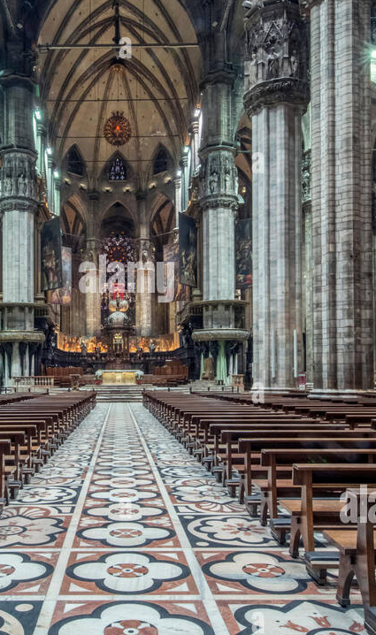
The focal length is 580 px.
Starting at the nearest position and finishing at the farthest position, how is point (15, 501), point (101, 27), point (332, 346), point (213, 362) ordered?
point (15, 501) < point (332, 346) < point (213, 362) < point (101, 27)

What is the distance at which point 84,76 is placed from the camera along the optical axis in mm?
42656

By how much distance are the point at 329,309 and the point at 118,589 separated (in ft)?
32.7

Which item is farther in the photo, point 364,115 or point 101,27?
point 101,27

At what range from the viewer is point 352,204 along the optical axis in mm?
12690

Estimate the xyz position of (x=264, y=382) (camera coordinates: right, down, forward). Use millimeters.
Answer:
(2161, 1904, 17327)

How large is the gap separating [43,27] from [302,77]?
20.2 metres

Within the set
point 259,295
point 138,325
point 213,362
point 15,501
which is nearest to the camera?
point 15,501

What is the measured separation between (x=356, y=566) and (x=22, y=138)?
28.7 meters

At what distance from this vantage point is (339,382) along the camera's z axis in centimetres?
1258

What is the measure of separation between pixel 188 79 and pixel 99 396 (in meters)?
19.9

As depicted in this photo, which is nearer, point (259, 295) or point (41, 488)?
point (41, 488)

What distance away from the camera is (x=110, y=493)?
640 cm

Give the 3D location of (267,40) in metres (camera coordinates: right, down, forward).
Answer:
(2.27, -8.13, 17.48)

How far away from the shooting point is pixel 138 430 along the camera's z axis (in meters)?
14.2

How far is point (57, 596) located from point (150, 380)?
98.3 ft

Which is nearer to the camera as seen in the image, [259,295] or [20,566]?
[20,566]

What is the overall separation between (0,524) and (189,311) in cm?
2615

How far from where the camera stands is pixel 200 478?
24.3ft

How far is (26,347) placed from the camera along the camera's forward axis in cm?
2786

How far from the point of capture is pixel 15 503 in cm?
590

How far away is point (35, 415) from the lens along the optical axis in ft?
29.5

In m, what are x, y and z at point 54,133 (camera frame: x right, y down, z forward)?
(-9.42, -12.84, 40.09)
